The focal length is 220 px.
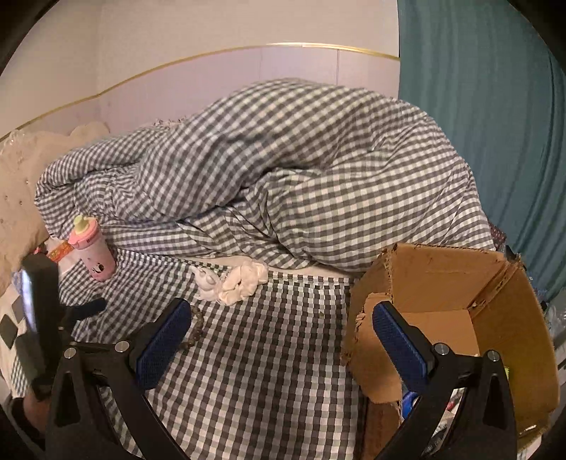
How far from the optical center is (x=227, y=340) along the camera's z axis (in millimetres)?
306

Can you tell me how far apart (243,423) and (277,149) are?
1.278 feet

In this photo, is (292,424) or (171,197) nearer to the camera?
(292,424)

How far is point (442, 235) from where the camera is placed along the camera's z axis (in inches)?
12.98

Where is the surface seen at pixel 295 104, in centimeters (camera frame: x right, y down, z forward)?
(1.9, -20.8, 29.7)

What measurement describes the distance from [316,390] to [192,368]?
0.588ft

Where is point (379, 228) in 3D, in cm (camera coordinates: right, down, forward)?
(15.3, -1.5, 32.6)

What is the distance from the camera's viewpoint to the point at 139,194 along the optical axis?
0.372m

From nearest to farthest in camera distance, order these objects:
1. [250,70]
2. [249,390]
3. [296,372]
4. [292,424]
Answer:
[292,424] → [249,390] → [296,372] → [250,70]

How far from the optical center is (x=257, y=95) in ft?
0.968

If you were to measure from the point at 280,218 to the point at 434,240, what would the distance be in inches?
11.37

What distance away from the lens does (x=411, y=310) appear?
314 millimetres

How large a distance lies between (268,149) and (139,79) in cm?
142.5

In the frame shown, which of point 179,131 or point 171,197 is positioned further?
point 171,197

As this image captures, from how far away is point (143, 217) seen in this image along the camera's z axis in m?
0.401

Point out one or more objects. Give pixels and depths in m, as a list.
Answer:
- box (460, 279): 0.252 m

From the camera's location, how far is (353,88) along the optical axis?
1.048 ft

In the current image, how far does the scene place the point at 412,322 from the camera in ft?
0.992
